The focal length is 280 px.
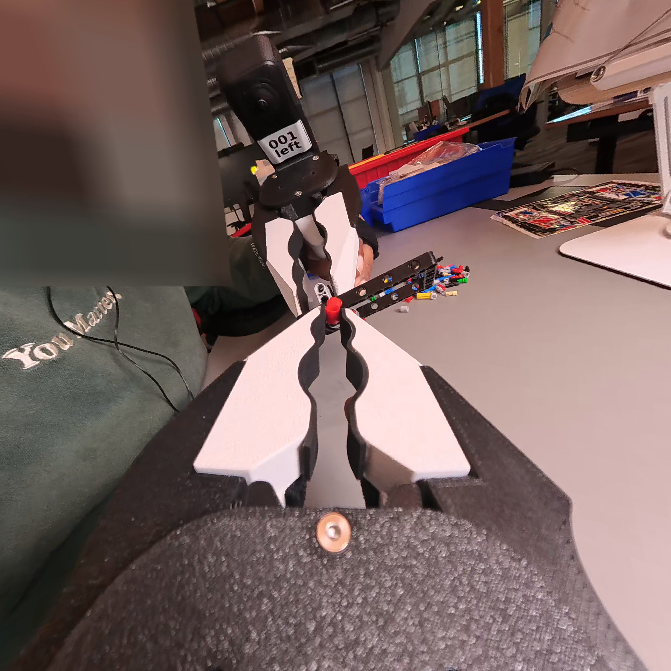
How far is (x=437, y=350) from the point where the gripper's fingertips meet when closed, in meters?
0.148

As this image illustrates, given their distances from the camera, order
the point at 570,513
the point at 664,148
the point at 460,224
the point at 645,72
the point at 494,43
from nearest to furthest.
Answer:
the point at 570,513 → the point at 645,72 → the point at 664,148 → the point at 460,224 → the point at 494,43

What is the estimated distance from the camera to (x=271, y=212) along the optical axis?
24.0 centimetres

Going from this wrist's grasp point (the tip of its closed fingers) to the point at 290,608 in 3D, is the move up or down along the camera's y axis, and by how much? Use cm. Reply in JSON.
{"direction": "down", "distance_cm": 5.4}

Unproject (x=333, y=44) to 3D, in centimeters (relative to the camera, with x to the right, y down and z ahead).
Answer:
(-4.0, -512.4, 496.4)

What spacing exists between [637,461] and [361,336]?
6.28 inches

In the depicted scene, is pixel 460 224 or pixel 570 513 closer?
pixel 570 513

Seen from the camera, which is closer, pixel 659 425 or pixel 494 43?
pixel 659 425

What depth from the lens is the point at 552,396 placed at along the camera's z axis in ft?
0.614

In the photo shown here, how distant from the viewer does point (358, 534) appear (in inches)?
1.95

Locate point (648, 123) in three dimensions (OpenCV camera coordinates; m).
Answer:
(1.564, -1.057, 1.406)

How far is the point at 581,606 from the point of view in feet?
0.146

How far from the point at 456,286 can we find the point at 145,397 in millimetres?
361

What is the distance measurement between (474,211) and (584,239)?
0.974ft

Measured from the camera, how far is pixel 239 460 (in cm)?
6.5

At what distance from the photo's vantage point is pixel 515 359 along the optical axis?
224 millimetres

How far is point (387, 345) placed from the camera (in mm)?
104

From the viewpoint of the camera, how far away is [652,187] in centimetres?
41.0

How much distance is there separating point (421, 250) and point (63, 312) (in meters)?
0.485

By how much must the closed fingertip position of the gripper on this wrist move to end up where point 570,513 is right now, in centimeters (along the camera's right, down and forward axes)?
(11.0, 9.8, -2.0)

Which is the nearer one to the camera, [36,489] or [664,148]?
[36,489]

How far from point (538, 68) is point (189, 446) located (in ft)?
1.614

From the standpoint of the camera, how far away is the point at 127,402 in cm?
24.9

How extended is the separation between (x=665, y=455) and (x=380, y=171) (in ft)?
2.843

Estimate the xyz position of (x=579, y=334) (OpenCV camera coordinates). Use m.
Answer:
(0.194, -0.001, 0.225)

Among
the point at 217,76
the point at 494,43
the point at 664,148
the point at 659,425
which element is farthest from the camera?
the point at 494,43

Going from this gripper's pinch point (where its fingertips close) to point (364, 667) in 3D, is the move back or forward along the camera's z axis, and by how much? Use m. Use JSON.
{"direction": "back", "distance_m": 0.116}
